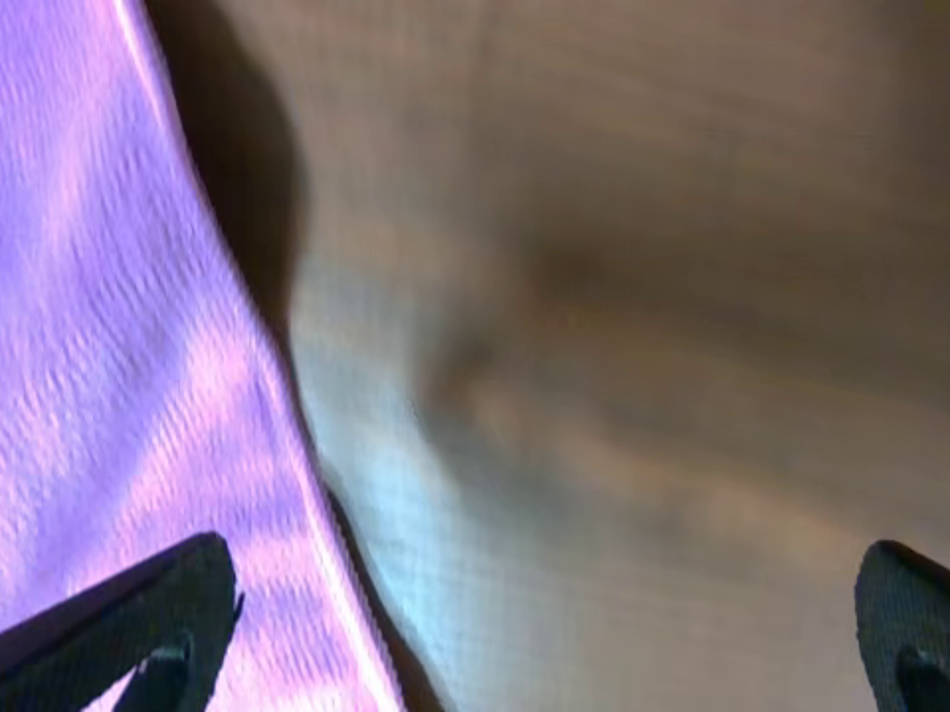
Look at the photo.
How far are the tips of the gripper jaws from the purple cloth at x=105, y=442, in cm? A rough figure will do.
11 centimeters
